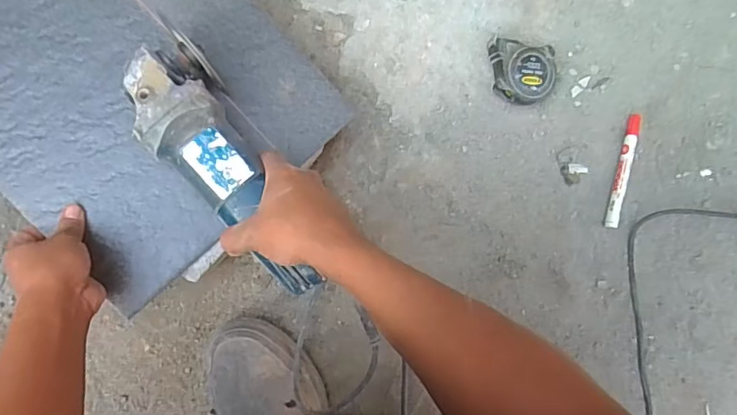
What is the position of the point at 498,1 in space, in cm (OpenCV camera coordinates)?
(16.4, -25.9, 64.4)

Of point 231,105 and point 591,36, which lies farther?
point 591,36

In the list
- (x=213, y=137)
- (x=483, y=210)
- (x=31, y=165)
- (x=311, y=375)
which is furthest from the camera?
(x=483, y=210)

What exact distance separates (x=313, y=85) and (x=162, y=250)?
22.9 centimetres

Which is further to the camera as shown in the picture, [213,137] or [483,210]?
[483,210]

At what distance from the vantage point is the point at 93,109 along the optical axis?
0.51 m

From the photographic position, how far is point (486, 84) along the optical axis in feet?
2.09

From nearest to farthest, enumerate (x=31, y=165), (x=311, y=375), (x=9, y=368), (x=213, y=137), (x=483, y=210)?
(x=9, y=368), (x=213, y=137), (x=31, y=165), (x=311, y=375), (x=483, y=210)

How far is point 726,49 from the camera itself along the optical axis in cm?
68.7

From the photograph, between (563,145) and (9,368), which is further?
(563,145)

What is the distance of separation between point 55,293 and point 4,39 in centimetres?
27.3

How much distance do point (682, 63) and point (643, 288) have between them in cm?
30.3

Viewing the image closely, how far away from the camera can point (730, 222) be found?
0.68m

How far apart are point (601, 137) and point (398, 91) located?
27.6cm

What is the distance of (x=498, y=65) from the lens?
61.3 centimetres

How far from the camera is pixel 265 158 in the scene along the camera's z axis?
46.5cm

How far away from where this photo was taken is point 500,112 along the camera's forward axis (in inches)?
25.31

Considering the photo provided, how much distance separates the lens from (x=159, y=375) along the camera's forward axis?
1.900 ft

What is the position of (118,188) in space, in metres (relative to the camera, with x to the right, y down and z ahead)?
(-0.245, -0.018, 0.504)

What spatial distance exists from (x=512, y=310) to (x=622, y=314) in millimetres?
150

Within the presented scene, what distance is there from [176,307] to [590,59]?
0.60 m

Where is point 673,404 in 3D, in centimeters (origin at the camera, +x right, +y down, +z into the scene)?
(39.4, 25.4, 66.3)

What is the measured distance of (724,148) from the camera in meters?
0.68
